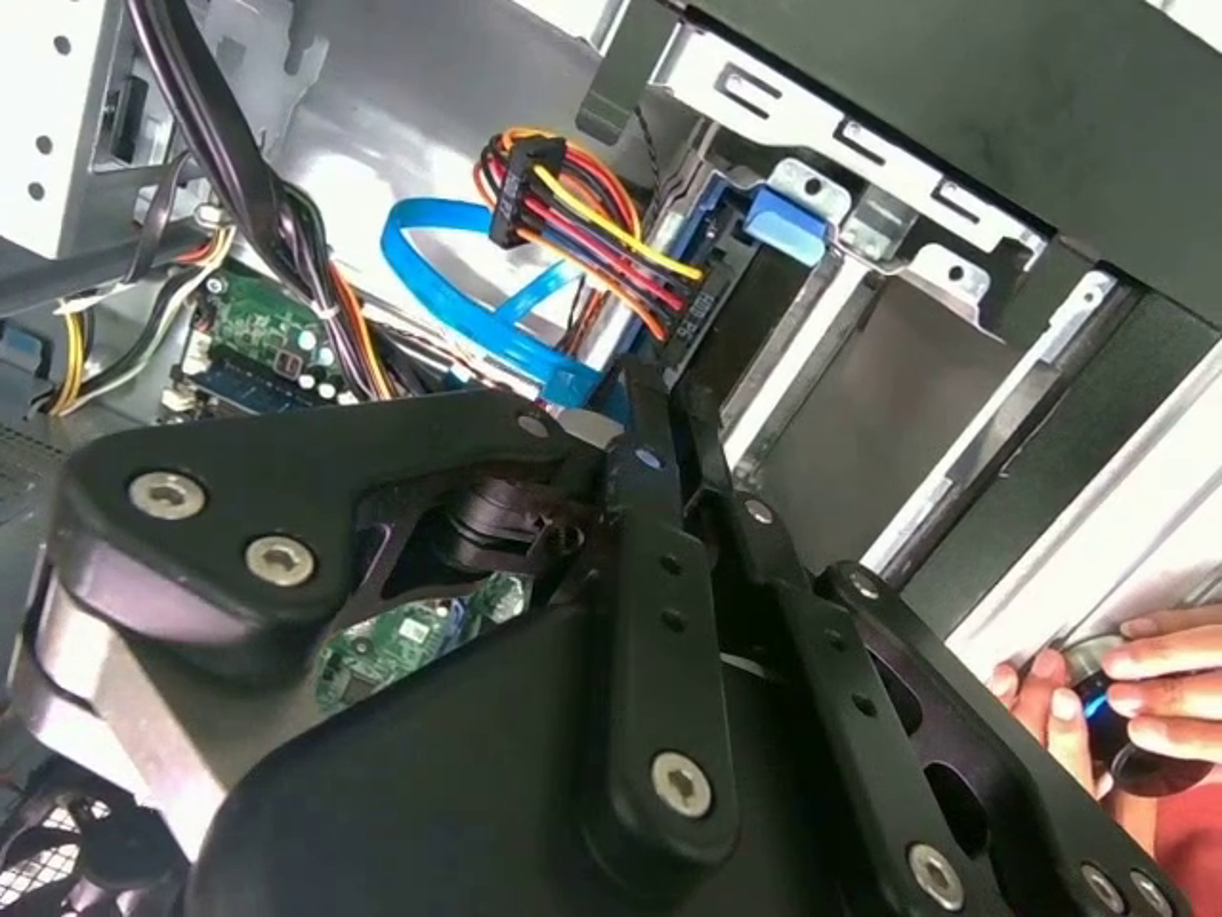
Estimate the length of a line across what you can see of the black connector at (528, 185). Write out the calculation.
True size ≈ 2.4 cm
Edge pixels: (512, 248), (541, 139)
Apparent size = √((541 − 512)² + (248 − 139)²) = 113 px
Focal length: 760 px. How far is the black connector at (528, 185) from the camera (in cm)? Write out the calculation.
Depth = focal length × true size / apparent size = 760 × 2.4 / 113 = 16.1 cm
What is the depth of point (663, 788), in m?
0.062
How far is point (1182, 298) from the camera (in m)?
0.143
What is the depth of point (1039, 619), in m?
0.384
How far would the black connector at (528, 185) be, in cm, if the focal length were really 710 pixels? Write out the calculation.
Depth = focal length × true size / apparent size = 710 × 2.4 / 113 = 15.1 cm
